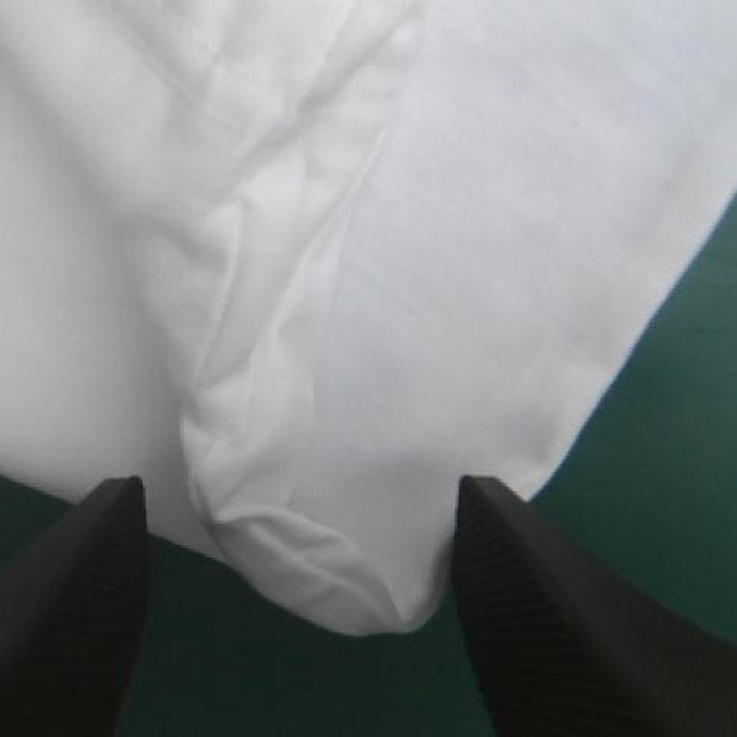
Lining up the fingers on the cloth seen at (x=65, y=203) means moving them 4.0 centimetres to the left and 4.7 centimetres up.
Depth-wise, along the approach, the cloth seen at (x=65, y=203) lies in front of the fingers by 3.0 centimetres.
